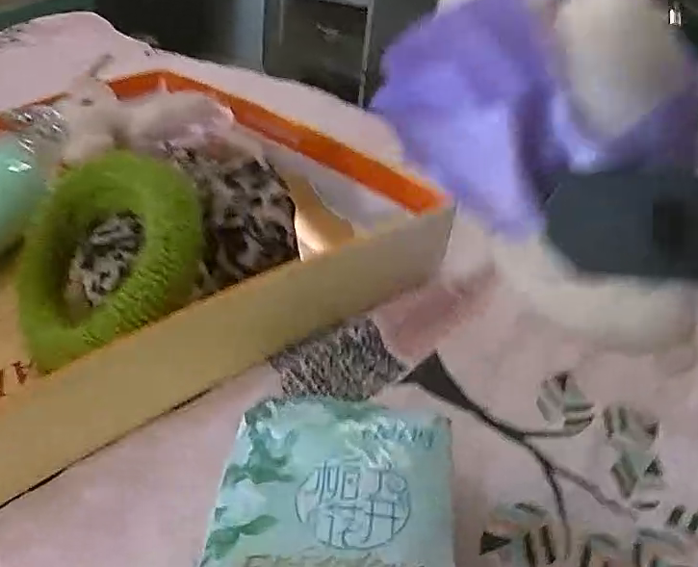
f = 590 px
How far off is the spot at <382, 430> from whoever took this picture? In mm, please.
133 millimetres

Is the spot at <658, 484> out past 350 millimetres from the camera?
no

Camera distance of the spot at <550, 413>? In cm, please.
18.3 centimetres

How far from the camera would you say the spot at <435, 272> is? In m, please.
0.232 metres

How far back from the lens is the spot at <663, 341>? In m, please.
0.115 metres

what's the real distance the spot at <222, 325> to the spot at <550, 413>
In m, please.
0.107 metres

